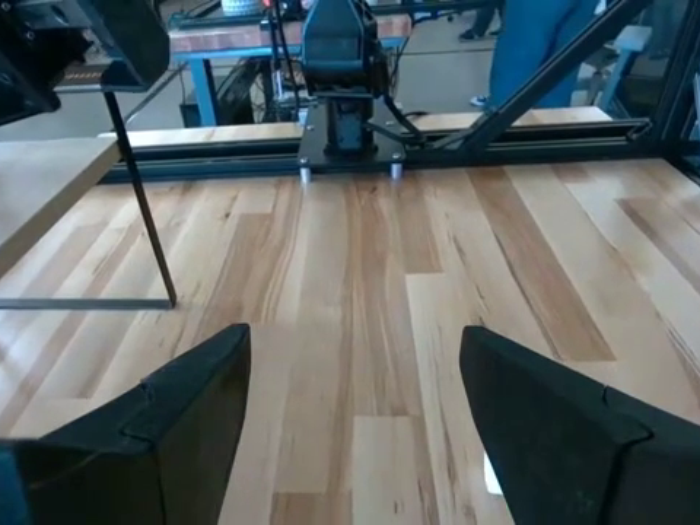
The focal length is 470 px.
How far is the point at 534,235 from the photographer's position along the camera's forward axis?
1.454 ft

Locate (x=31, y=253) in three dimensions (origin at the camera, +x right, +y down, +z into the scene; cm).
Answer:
(-32.2, -1.0, 45.6)

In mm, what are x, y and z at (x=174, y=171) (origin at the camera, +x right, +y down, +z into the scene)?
(-219, -114, 577)

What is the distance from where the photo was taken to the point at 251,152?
0.602 metres

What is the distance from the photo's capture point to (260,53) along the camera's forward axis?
1.488 metres

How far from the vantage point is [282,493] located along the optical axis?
0.825ft

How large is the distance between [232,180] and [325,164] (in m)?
0.117

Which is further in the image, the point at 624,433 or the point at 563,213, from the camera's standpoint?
the point at 563,213

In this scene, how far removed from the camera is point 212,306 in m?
0.381

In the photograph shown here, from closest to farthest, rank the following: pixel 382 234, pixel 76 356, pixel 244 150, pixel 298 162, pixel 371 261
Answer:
pixel 76 356, pixel 371 261, pixel 382 234, pixel 298 162, pixel 244 150

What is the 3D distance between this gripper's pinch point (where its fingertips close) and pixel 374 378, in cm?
21.2

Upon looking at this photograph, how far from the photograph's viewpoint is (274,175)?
0.571 meters

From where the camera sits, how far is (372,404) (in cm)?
29.7

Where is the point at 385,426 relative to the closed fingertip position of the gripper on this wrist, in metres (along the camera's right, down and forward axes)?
(0.018, 0.078, 0.174)

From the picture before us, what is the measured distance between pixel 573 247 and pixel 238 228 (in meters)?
0.316

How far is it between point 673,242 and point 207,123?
147.6 cm

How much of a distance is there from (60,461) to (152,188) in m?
0.577

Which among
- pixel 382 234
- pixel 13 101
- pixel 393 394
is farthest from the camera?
pixel 382 234

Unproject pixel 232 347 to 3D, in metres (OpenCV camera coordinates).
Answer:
(-0.023, 0.016, 0.089)

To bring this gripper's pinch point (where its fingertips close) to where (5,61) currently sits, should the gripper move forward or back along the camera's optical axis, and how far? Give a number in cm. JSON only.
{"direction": "forward", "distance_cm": 3.8}

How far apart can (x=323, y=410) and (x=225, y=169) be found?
1.231 ft

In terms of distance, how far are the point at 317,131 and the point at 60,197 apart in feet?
1.337

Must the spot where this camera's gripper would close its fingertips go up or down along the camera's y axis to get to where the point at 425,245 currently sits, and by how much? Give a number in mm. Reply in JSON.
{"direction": "up", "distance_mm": 35}

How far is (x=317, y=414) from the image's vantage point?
29.2 cm

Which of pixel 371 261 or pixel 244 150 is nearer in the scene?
pixel 371 261

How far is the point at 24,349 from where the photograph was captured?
0.347m

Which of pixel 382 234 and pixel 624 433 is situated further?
pixel 382 234
